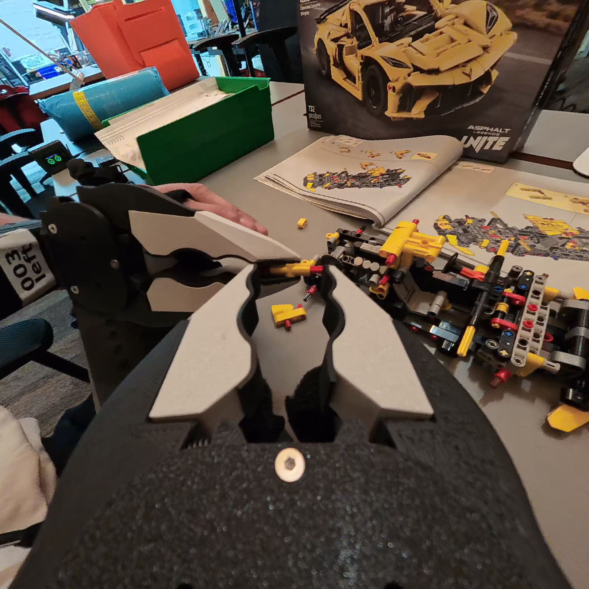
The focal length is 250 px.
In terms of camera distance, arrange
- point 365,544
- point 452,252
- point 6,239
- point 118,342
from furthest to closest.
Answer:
point 452,252 > point 118,342 > point 6,239 > point 365,544

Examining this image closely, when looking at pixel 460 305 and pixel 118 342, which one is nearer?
pixel 460 305

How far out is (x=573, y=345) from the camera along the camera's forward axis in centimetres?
16.2

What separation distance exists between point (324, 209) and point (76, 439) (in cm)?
41.8

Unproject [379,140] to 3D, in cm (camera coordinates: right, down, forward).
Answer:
(14.9, -27.1, 43.6)

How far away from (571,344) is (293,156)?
46.8 cm

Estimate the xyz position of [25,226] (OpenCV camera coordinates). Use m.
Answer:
(-0.164, -0.041, 0.151)

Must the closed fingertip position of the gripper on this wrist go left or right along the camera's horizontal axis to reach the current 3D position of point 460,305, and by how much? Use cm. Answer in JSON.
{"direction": "right", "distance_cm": 14.0}

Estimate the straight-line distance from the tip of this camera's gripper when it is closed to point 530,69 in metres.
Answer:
0.374

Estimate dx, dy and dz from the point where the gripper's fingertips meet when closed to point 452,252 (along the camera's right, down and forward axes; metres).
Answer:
(0.165, -0.028, 0.105)

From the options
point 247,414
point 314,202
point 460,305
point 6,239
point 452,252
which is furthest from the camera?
point 314,202

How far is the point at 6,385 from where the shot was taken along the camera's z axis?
1.129m

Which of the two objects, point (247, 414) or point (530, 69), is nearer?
point (247, 414)

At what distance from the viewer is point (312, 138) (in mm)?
517

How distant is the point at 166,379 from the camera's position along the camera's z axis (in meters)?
0.071

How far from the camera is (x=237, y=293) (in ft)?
0.356

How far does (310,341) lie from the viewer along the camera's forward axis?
8.93 inches

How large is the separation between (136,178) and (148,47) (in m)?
0.875

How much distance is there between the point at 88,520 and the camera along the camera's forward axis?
0.149 feet

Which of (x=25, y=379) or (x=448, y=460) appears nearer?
(x=448, y=460)

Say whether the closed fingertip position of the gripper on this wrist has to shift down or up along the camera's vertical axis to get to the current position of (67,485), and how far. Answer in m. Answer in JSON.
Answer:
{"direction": "down", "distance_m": 0.054}

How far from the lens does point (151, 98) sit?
2.712 ft

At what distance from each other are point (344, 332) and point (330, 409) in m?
0.121

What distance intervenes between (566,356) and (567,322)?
42 mm

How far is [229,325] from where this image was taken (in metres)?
0.090

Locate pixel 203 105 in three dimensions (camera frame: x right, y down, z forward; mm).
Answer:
(-203, -422, 553)

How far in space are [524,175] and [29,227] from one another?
49.7 centimetres
